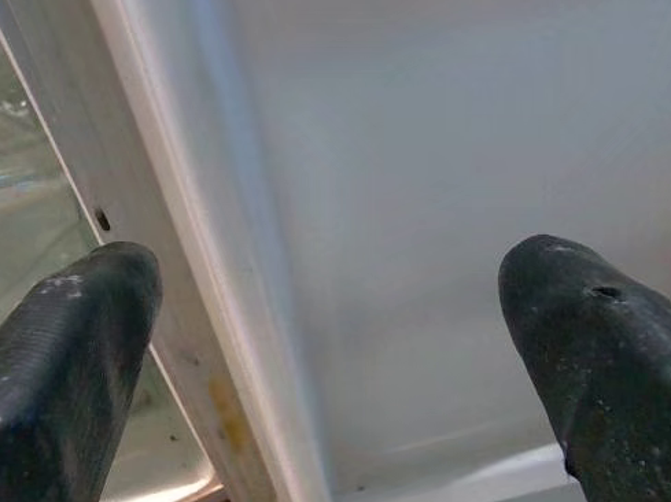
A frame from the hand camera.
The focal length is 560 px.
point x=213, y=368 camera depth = 26.5 centimetres
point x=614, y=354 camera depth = 7.0 centimetres
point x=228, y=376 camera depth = 26.8 centimetres
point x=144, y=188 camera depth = 20.9 centimetres
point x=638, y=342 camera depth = 6.7 centimetres
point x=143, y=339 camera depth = 9.0 centimetres
